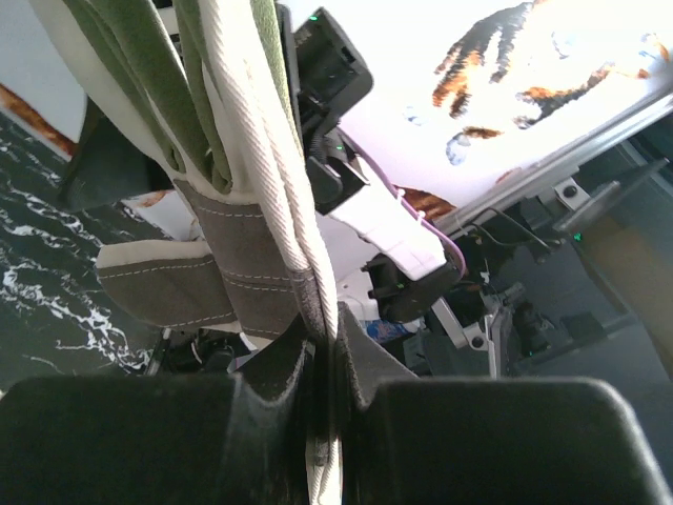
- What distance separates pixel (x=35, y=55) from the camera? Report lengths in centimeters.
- Roughly 64.9 cm from the viewpoint.
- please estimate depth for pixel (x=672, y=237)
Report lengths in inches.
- 102.1 in from the camera.
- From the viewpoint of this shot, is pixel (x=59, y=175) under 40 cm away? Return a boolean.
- false
